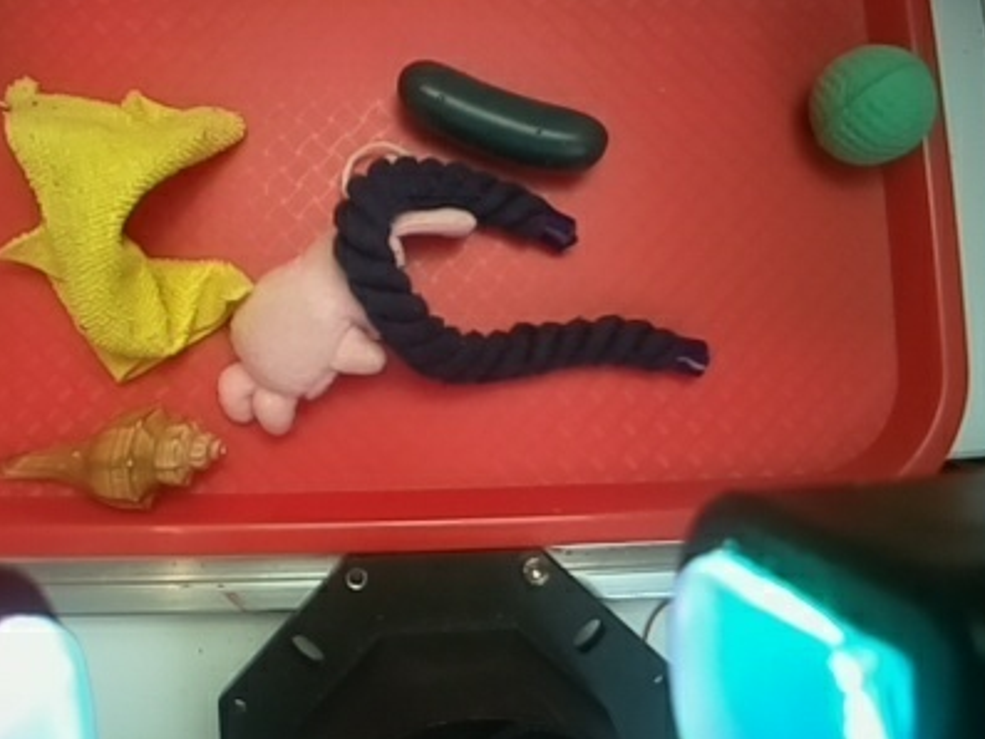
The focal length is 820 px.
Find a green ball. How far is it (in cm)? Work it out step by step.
Pixel: (872, 102)
Endpoints: (810, 106), (936, 106)
Apparent size = 936 - 810 = 126 px
True size ≈ 4.1 cm
Depth = focal length · true size / apparent size = 820 · 4.1 / 126 = 26.7 cm
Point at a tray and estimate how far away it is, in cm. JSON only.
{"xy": [378, 509], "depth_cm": 27.9}
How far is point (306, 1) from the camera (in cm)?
30.1
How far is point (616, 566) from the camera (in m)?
0.29
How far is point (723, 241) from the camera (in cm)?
29.7
